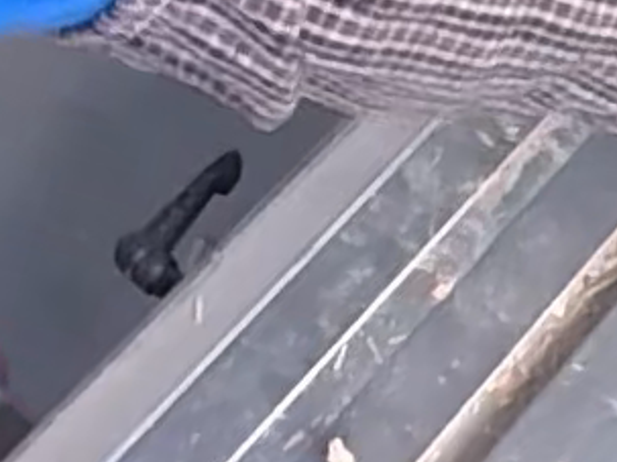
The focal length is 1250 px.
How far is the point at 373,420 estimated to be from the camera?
1.834 ft

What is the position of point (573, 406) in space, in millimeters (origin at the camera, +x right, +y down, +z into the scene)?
(117, 78, 549)

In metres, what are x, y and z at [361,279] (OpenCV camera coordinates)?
(0.025, 0.022, 0.582)

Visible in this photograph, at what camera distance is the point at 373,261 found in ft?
1.917

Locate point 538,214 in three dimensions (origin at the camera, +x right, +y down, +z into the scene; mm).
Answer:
(108, -7, 582)

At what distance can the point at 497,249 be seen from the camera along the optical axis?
58.0 cm

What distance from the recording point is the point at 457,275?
57.7cm

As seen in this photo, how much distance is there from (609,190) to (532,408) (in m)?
0.110

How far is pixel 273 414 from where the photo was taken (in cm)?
56.2

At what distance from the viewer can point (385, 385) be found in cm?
56.3

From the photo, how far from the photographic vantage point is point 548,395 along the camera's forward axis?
1.815 ft

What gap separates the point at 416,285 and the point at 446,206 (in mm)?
41

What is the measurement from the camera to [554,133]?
593 mm

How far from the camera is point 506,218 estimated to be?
585 mm

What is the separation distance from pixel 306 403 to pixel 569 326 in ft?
0.408
